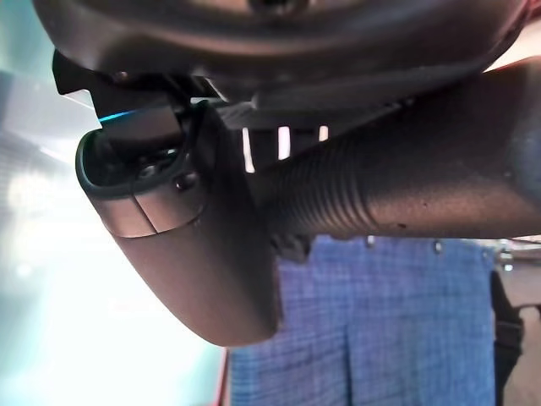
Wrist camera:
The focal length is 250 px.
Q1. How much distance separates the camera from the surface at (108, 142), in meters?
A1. 0.061m

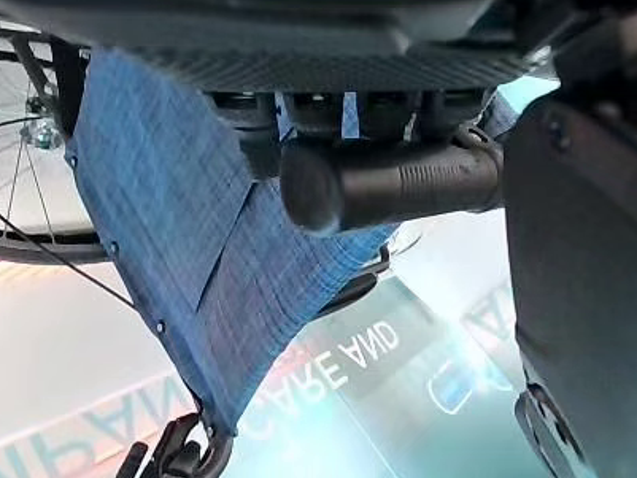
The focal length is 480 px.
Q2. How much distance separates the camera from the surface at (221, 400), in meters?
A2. 0.464m

